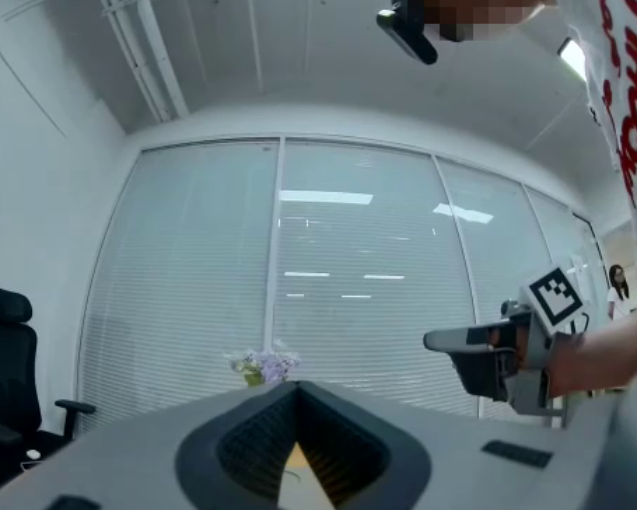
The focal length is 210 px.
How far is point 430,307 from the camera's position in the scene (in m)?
0.944

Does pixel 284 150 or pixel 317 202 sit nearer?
pixel 317 202

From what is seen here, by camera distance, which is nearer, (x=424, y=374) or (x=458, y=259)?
(x=424, y=374)

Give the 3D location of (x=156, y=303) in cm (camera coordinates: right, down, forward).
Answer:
(-74.4, 20.9, 78.8)

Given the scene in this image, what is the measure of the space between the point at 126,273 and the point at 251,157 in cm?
94.1

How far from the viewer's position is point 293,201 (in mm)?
1069

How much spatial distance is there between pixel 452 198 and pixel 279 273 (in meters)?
1.155

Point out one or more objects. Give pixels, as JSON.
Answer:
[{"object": "black office chair", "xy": [2, 387]}]

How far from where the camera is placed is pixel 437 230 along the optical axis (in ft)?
3.672

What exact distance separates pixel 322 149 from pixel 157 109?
123.6 centimetres

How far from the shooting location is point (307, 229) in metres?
1.016

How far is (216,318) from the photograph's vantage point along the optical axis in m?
0.809

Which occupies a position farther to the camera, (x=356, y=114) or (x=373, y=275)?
(x=356, y=114)

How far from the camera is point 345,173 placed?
1183 mm

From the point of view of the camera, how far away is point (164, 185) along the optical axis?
40.50 inches

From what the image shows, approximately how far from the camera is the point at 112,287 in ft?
2.532

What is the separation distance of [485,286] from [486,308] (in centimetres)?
12.5

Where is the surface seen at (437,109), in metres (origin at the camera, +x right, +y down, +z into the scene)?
(1.095, -1.326, 1.656)
